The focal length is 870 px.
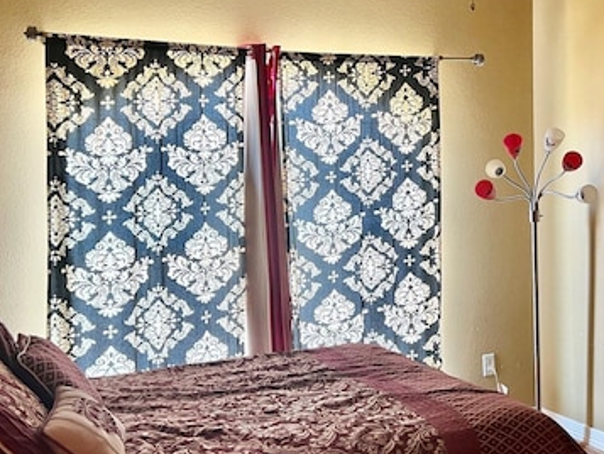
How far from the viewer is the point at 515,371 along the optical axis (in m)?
4.87

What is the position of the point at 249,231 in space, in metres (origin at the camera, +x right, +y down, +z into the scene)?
(-0.24, 0.02, 4.13)

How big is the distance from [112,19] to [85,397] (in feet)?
6.27

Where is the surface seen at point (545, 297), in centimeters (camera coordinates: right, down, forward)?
(136, 39, 481)

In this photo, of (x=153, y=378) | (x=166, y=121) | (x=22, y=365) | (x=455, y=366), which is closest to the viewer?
(x=22, y=365)

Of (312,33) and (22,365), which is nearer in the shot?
(22,365)

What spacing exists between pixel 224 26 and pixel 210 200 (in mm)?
822

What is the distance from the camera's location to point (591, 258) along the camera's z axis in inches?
174

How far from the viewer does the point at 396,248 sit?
446 cm

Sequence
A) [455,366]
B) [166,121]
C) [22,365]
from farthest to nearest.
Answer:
[455,366] > [166,121] > [22,365]

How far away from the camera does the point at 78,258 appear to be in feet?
12.4

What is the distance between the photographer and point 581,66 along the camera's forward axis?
4457 mm

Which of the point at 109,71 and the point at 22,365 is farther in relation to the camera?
the point at 109,71

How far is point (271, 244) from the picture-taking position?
13.5 ft

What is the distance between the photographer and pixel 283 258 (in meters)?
4.14

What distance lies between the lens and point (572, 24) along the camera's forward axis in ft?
14.8

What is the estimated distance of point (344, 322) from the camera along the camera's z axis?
437 cm

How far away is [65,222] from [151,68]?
0.76 m

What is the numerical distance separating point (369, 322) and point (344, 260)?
35 cm

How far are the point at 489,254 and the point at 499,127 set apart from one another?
0.71m

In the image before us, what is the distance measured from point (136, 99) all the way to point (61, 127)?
34cm

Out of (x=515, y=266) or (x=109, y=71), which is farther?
(x=515, y=266)

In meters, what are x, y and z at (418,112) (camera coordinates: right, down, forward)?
(0.61, -0.59, 4.47)
